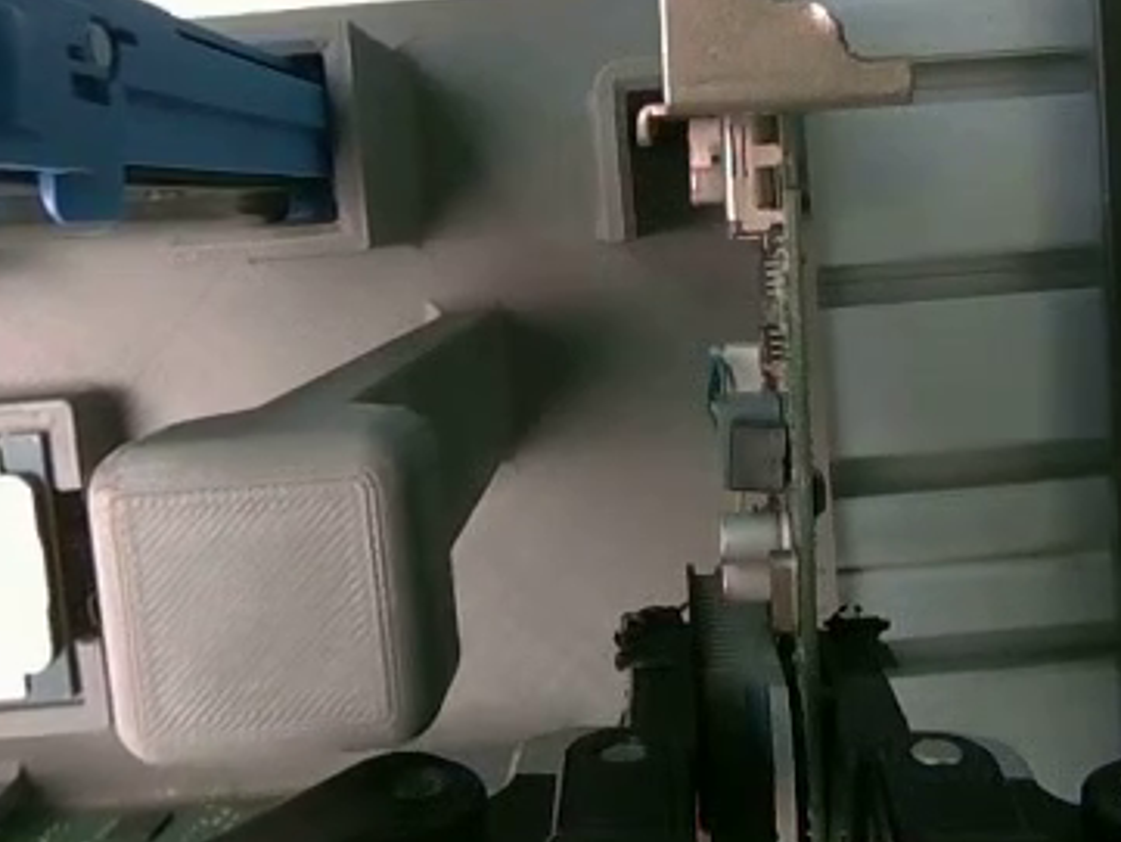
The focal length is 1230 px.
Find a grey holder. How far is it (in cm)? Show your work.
Position in the image: (277, 535)
Opposite edges: (99, 566), (460, 527)
Size in pixels = sqrt((460 - 99)**2 + (566 - 527)**2) = 363 px
Actual size ~ 3.2 cm
Depth = focal length * actual size / size in pixels = 1230 * 3.2 / 363 = 10.8 cm
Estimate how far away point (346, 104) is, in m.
0.20
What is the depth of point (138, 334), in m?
0.24
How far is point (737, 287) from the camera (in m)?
0.24
